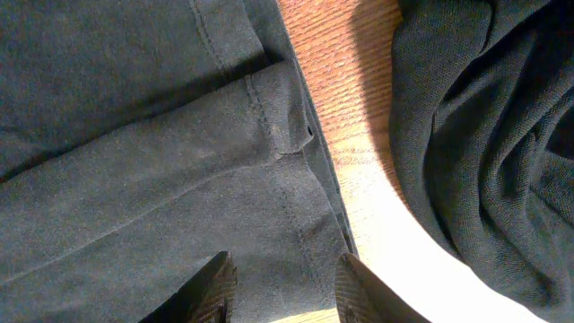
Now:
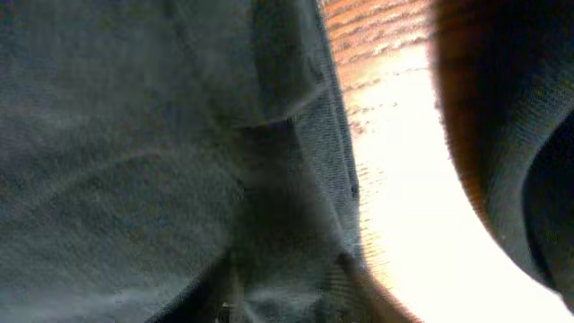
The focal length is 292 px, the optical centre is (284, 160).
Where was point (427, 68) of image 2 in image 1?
[366, 133]
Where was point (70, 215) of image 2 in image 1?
[190, 206]
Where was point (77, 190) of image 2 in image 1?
[197, 191]
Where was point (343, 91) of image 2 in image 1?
[328, 143]
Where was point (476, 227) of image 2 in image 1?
[412, 221]
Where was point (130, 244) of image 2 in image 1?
[217, 224]
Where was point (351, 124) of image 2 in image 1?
[333, 159]
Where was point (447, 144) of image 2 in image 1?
[383, 170]
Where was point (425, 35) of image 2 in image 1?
[363, 118]
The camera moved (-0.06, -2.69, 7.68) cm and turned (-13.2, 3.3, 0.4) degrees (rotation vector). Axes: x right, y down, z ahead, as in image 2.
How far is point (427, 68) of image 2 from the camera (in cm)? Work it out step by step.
Match in image 1: (366, 133)
Lens distortion: small
Without the rotation = (366, 133) rotated by (13.2, -3.3, -0.4) degrees = (351, 63)
Shift in x = 351 - 427 = -76 px
Pixels from centre = 351 - 284 = 67 px
Depth = (focal length * move right - pixels from centre * move ahead) / shift = (292 * (-0.06) - 67 * 7.68) / (-76) = (-17.52 - 514.56) / (-76) = -532.08 / (-76) = 7.0 cm
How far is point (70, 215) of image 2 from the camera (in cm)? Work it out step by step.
Match in image 1: (190, 206)
Lens distortion: small
Without the rotation = (190, 206) rotated by (13.2, -3.3, -0.4) degrees = (172, 139)
Shift in x = 172 - 70 = 102 px
Pixels from centre = 172 - 284 = -112 px
Depth = (focal length * move right - pixels from centre * move ahead) / shift = (292 * (-0.06) - (-112) * 7.68) / 102 = (-17.52 - (-860.16)) / 102 = 842.64 / 102 = 8.3 cm
